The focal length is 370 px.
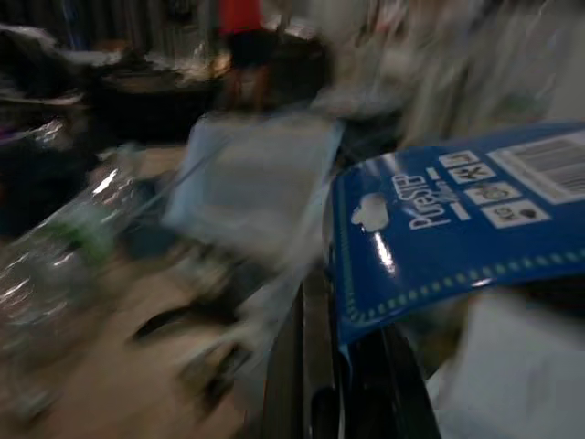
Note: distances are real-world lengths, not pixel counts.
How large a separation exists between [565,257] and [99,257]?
281 mm

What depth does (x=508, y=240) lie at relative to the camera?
0.07 m

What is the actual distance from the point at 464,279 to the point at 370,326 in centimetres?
1.8

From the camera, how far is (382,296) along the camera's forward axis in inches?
2.64

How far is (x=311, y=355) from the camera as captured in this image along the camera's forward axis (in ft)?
0.22

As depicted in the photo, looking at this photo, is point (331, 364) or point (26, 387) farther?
point (26, 387)

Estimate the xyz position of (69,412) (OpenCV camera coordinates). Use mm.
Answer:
(-132, 113, 213)

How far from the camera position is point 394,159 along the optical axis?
11.1 centimetres

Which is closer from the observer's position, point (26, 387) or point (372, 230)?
point (372, 230)

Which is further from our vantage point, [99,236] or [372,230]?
[99,236]

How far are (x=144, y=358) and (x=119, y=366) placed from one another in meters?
0.02

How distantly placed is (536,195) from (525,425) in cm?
16.0

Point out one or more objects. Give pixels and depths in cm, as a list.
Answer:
- blue package [457,230]: 7.3 cm

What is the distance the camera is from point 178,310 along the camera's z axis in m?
0.29

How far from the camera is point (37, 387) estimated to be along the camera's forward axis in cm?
22.5

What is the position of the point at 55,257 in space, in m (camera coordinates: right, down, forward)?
(-0.165, 0.027, 0.250)

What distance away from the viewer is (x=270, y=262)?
270 mm

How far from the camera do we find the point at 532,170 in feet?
0.27
